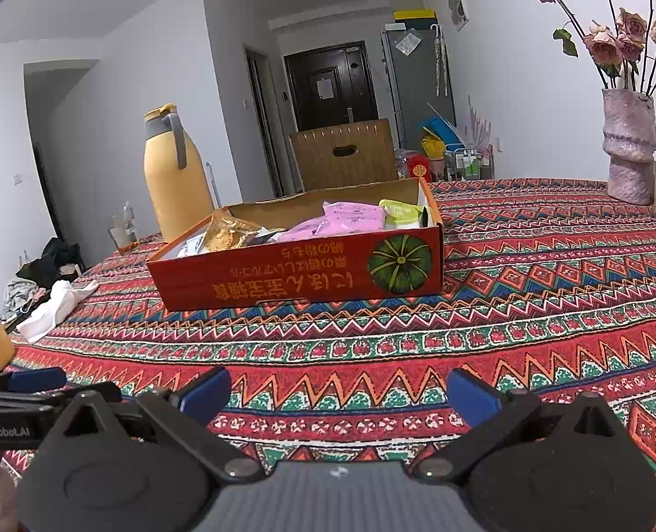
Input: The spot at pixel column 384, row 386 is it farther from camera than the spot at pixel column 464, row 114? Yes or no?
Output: no
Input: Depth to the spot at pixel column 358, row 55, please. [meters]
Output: 4.05 meters
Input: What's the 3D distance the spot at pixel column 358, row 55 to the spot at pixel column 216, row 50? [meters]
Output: 2.41 meters
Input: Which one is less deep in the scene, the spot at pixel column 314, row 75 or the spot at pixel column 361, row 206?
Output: the spot at pixel column 361, row 206
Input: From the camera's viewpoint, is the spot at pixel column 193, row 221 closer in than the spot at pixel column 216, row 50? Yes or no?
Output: yes
